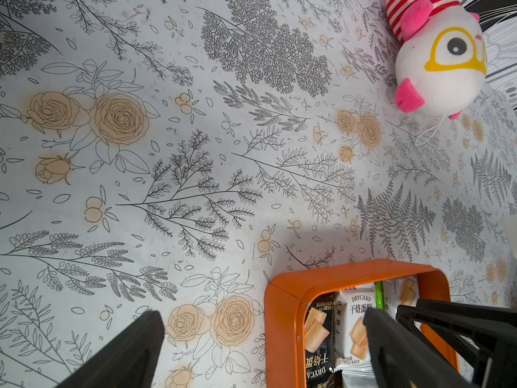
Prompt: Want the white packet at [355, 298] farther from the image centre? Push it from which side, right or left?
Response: left

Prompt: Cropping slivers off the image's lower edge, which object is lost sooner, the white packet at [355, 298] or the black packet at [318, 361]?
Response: the black packet

